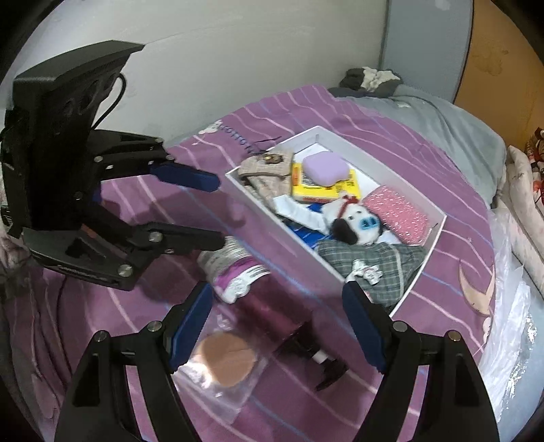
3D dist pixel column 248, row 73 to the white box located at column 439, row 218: 22.7 in
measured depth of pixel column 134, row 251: 3.7 in
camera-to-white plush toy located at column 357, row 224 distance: 8.0 in
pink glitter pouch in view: true
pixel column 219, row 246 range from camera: 5.2 in
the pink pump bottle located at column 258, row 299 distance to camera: 6.7 in
